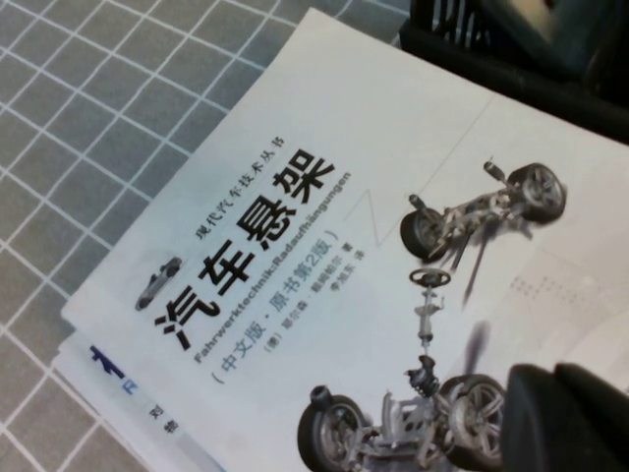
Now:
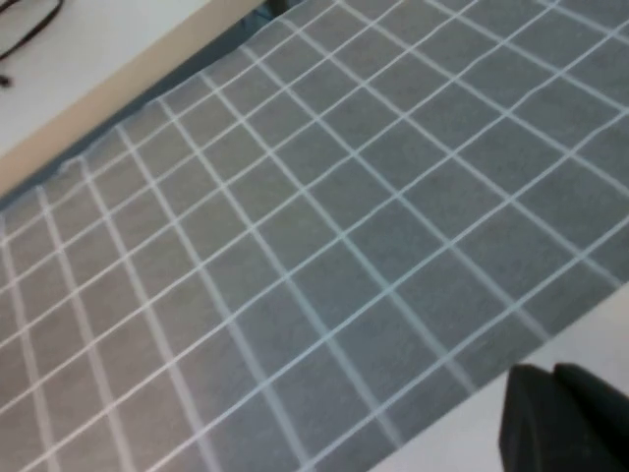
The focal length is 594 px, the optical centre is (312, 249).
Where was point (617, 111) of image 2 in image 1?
out of view
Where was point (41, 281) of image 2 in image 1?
out of view
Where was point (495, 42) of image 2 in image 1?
out of view
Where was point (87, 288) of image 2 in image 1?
out of view
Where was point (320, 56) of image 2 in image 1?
out of view
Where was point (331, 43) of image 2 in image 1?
out of view
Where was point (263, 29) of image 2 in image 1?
out of view
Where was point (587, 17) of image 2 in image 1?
out of view
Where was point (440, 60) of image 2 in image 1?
out of view
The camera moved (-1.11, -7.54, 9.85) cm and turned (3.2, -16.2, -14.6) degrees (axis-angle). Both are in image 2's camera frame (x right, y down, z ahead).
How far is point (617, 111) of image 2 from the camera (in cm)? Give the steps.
In image 1: out of view, so can't triangulate
Depth ≈ 30.5 cm
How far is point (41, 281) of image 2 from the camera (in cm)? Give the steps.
In image 1: out of view, so can't triangulate
Depth ≈ 39.8 cm
